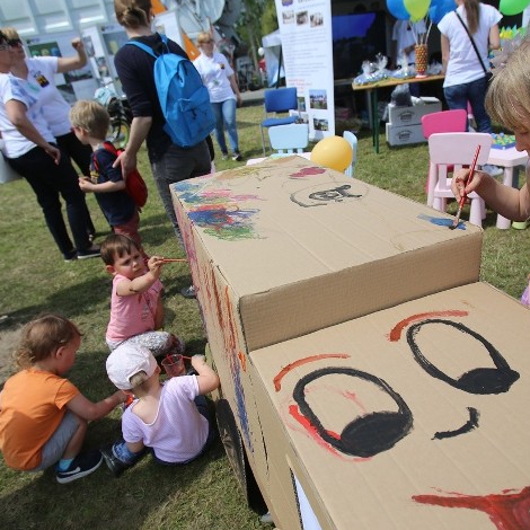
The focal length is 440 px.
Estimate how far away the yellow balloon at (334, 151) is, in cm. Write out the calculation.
Edges: (313, 147), (352, 158)
True size: about 32.1 cm
Size in pixels = sqrt((352 - 313)^2 + (158 - 147)^2) = 41 px
Distance = focal length * true size / size in pixels = 440 * 32.1 / 41 = 344.5 cm
